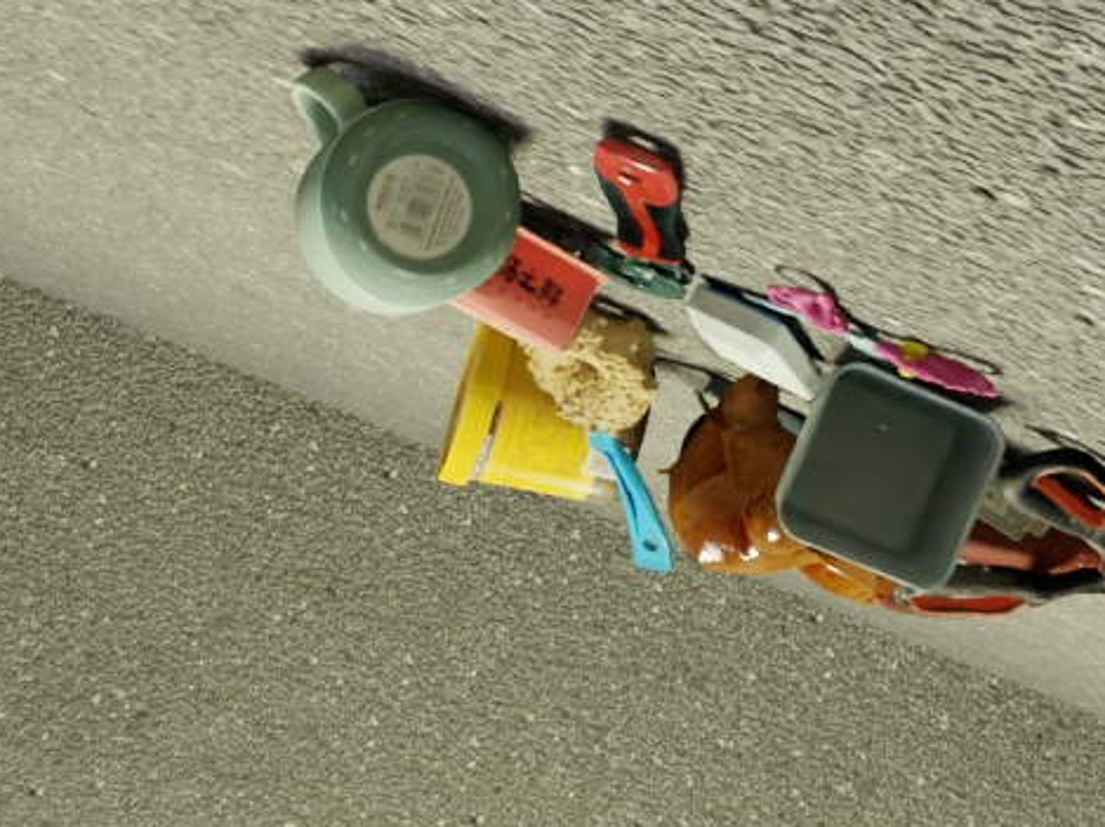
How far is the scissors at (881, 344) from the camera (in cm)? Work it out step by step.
Edge pixels: (774, 286), (998, 400)
Actual span across the view: about 11.4 cm
Span in pixels = sqrt((998 - 774)^2 + (400 - 286)^2) = 251 px
Focal length: about 2160 px
Distance from the camera = focal length * actual span / span in pixels = 2160 * 11.4 / 251 = 98.1 cm
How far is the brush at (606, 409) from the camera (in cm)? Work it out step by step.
Edge pixels: (533, 344), (662, 573)
Actual span across the view: about 15.7 cm
Span in pixels = sqrt((662 - 533)^2 + (573 - 344)^2) = 263 px
Distance from the camera = focal length * actual span / span in pixels = 2160 * 15.7 / 263 = 128.9 cm
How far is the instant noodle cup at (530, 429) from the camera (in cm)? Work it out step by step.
Edge pixels: (437, 473), (609, 473)
Actual span across the view: about 11.0 cm
Span in pixels = 609 - 437 = 172 px
Distance from the camera = focal length * actual span / span in pixels = 2160 * 11.0 / 172 = 138.1 cm
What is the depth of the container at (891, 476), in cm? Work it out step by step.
Edge pixels: (797, 434), (976, 514)
Actual span across the view: about 9.7 cm
Span in pixels = sqrt((976 - 797)^2 + (514 - 434)^2) = 196 px
Distance from the camera = focal length * actual span / span in pixels = 2160 * 9.7 / 196 = 106.9 cm
